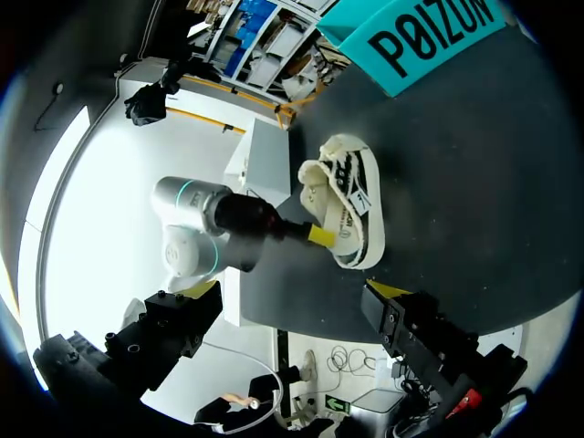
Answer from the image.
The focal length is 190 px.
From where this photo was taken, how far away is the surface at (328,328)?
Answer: Around 32.6 cm
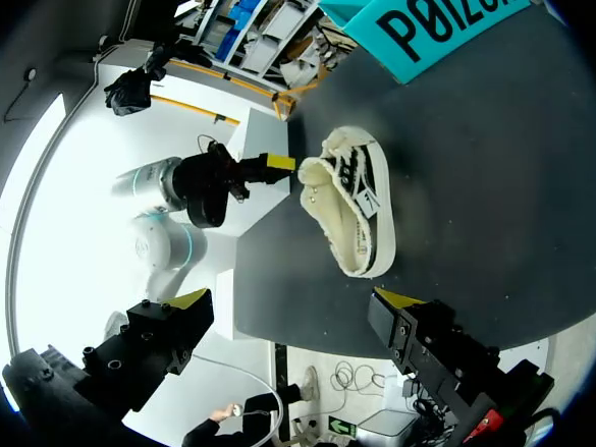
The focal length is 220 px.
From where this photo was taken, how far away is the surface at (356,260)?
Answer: Around 29.2 cm
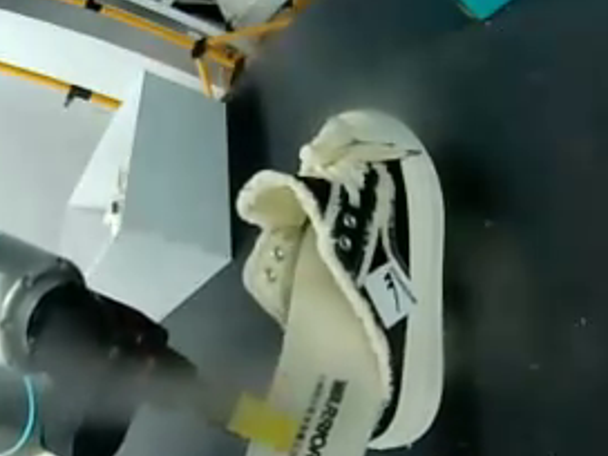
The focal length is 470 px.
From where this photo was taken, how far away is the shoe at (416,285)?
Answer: Around 29.1 cm
